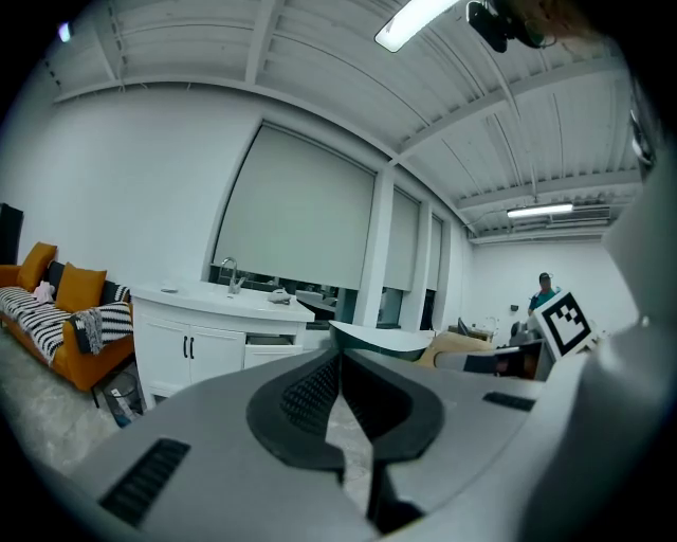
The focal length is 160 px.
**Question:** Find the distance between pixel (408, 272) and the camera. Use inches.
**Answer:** Estimated at 96.7 in.

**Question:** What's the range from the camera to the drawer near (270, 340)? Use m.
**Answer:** It's 0.957 m away.

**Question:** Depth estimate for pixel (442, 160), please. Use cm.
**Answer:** The camera is 186.0 cm from pixel (442, 160).

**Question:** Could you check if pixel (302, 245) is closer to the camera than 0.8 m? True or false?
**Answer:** false

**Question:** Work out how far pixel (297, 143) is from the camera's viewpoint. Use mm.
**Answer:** Pixel (297, 143) sits about 1543 mm away.

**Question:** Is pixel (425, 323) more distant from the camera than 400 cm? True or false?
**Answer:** false

